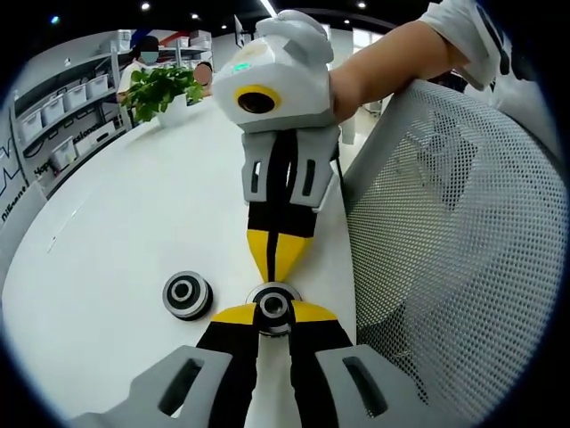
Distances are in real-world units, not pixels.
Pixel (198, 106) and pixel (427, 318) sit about 133 cm from each other.
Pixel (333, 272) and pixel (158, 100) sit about 82 cm from each other.
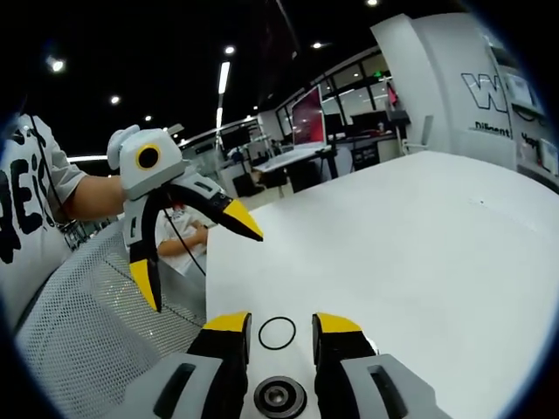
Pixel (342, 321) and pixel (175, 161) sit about 21 cm from each other.
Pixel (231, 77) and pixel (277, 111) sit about 206 cm from each other.
